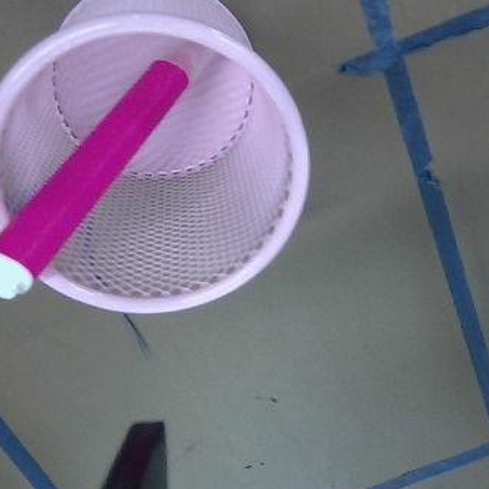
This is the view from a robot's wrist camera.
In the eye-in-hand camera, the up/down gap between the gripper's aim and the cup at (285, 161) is 6.3 centimeters up.
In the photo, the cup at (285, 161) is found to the left of the gripper.
